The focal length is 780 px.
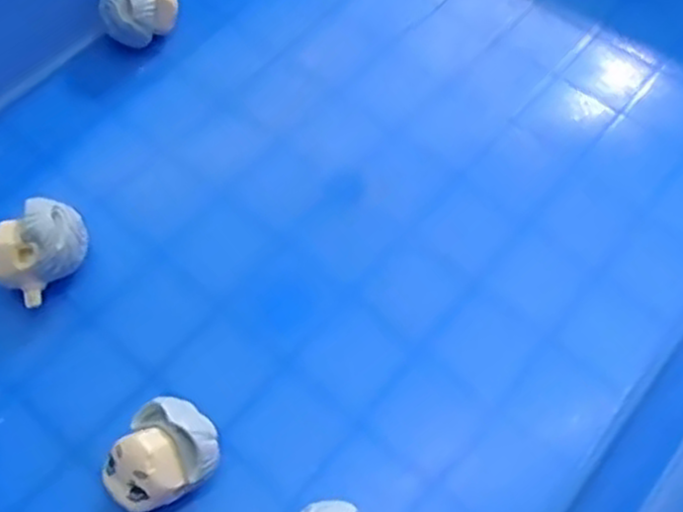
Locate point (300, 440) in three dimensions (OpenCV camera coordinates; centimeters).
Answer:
(-1.1, 5.1, 21.5)

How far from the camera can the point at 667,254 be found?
245 millimetres

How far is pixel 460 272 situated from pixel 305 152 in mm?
64

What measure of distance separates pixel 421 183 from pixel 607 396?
0.284ft

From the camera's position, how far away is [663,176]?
25.6 centimetres

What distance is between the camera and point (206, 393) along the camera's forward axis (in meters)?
0.220

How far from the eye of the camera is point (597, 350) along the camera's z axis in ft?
0.746

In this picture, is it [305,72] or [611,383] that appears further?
[305,72]

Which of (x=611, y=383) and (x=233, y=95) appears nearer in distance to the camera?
(x=611, y=383)

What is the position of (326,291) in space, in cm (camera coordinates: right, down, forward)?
(-0.4, 1.0, 23.3)

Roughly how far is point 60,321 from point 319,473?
0.287ft

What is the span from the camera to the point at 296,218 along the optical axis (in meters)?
0.244

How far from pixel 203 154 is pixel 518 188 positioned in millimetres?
104

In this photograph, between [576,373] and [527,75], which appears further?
[527,75]

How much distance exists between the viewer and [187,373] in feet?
0.729

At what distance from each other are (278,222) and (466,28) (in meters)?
0.105

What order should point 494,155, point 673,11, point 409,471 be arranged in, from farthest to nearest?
point 673,11
point 494,155
point 409,471

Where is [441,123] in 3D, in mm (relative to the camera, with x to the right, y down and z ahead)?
(34, -45, 264)

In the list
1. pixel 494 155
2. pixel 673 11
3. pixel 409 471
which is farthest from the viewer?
pixel 673 11

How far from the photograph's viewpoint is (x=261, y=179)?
0.251 meters

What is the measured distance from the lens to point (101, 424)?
0.215 meters

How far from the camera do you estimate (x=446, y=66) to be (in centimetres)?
27.4

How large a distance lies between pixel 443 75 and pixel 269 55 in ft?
0.204
